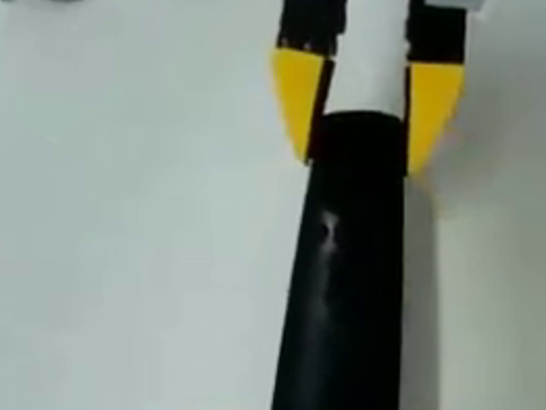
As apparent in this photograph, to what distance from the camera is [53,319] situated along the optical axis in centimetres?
20.4

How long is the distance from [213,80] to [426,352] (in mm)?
221

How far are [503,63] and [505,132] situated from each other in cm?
6.6

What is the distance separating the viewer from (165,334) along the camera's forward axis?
7.41 inches

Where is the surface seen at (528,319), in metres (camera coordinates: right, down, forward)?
(0.104, 0.049, 0.156)

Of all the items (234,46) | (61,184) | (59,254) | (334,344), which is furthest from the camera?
(234,46)

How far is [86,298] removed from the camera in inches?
8.15

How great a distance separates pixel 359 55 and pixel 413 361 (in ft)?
0.664

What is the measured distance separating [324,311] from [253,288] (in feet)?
0.231

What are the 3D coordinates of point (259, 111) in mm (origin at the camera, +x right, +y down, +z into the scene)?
(-9, -56, 263)

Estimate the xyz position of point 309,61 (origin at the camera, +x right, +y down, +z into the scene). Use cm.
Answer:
(1.3, -5.6, 16.4)

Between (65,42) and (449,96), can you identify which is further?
(65,42)

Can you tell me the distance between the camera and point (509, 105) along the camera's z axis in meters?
0.227

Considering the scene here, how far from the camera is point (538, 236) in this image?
6.92 inches

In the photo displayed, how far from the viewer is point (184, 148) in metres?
0.256

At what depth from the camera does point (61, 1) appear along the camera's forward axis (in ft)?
1.587

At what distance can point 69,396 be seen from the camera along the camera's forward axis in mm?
177

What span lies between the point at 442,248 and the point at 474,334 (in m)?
0.042

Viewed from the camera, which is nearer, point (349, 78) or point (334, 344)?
point (334, 344)

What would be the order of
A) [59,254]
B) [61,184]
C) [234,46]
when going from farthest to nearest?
[234,46] > [61,184] > [59,254]

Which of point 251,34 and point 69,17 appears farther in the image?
point 69,17

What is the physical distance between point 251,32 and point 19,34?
335mm

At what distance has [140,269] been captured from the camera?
211mm
